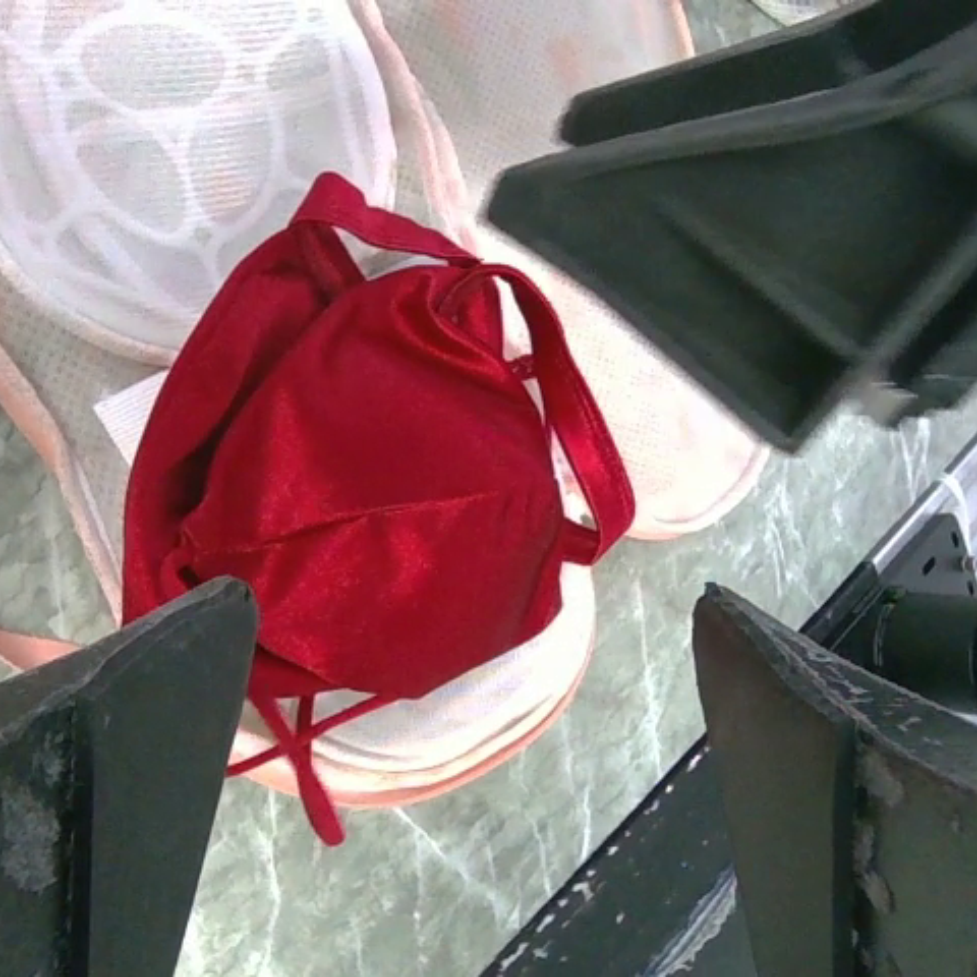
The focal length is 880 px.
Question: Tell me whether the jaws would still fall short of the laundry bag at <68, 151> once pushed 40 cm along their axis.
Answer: No.

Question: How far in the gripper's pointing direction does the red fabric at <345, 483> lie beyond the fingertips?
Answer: 7.0 cm.

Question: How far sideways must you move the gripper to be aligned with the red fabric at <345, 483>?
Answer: Left 3.8 cm.

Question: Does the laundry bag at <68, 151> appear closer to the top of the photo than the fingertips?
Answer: Yes.

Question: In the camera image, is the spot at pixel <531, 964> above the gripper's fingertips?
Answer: No.

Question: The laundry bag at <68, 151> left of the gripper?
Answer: Yes.

